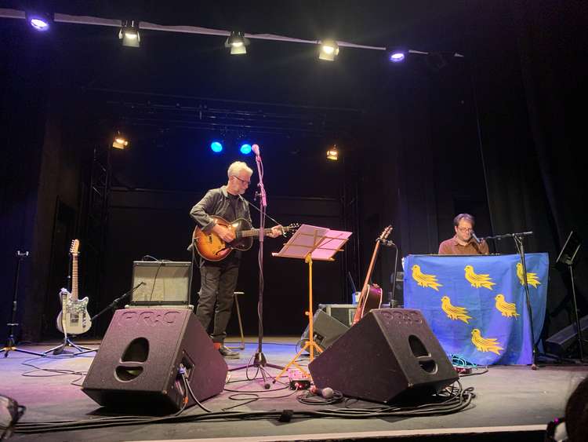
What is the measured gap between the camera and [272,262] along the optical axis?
9.02 metres

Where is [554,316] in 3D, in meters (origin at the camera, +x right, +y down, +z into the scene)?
(3.03, 1.11, 4.86)

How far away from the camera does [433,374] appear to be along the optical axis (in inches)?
92.3

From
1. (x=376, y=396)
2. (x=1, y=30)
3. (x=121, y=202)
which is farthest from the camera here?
(x=121, y=202)

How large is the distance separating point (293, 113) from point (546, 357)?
6.10 meters

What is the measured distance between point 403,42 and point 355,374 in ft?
16.6

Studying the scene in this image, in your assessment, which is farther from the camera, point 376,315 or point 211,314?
point 211,314

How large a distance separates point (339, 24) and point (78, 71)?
4.71 m

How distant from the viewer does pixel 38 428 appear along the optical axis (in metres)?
1.85

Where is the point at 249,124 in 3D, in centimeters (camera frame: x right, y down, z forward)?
(-93, -202, 877)

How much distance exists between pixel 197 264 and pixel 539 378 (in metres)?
6.29

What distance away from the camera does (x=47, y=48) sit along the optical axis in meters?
6.59

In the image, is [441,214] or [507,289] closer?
[507,289]

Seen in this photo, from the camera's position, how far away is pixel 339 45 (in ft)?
21.2

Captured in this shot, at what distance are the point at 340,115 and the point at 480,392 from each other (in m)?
6.89

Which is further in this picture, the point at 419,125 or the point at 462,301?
the point at 419,125

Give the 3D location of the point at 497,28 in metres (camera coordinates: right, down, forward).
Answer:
(2.64, -2.49, 5.42)

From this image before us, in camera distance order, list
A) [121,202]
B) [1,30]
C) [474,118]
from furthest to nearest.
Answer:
[121,202] → [474,118] → [1,30]

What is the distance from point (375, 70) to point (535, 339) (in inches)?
197

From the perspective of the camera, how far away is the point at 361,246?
28.8 ft

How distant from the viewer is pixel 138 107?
7980 mm

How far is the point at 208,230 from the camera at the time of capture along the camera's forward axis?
4246mm

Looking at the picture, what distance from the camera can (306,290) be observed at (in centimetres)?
905
